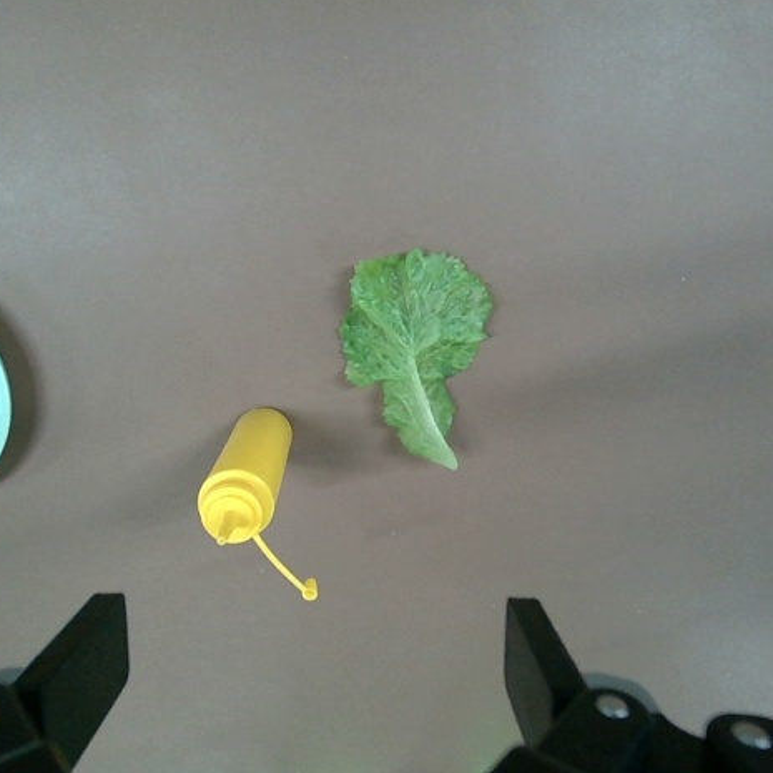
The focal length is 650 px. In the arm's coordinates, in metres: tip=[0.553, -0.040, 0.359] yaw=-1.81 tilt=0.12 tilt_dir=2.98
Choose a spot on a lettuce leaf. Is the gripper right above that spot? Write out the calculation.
Lettuce leaf: pixel (413, 339)
Where the gripper would land: (342, 345)
Gap right in the picture ≈ 0.055 m
Gap up in the picture ≈ 0.008 m
Picture right, in the arm's axes = (cos(yaw), sin(yaw)) = (cos(-1.81), sin(-1.81)) = (-0.237, -0.972)
Picture up, in the arm's axes = (-sin(yaw), cos(yaw)) = (0.972, -0.237)
Move = gap right × picture right + gap up × picture up = 0.055 × (-0.237, -0.972) + 0.008 × (0.972, -0.237) = (-0.005, -0.055) m
Target = tip + move = (0.553, -0.040) + (-0.005, -0.055) = (0.548, -0.095) m
Distance to move = √((-0.005)² + (-0.055)²) = 0.055 m
Lined up (within 0.02 m)? 0.055 ≥ 0.02, so no
